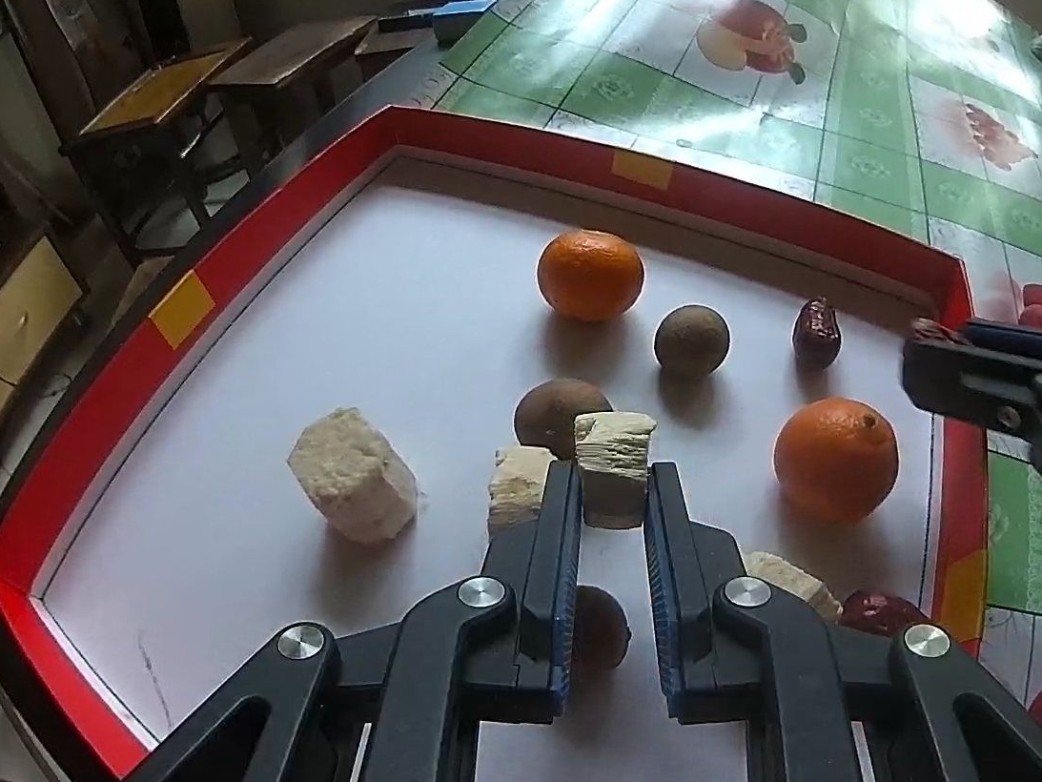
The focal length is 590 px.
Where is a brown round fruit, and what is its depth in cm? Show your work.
Location: (692, 338)
Opposite edges: (653, 348), (729, 337)
Size in pixels = sqrt((729 - 653)^2 + (348 - 337)^2) = 77 px
Physical size ≈ 2.4 cm
Distance = focal length * physical size / size in pixels = 590 * 2.4 / 77 = 18.4 cm
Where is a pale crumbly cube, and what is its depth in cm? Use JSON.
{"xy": [613, 469], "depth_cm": 11.4}
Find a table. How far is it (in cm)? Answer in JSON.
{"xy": [864, 102], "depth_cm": 34.0}
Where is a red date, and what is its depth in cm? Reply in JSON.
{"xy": [816, 333], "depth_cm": 18.4}
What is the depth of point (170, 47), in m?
1.19
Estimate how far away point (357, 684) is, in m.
0.07
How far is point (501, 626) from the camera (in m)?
0.08
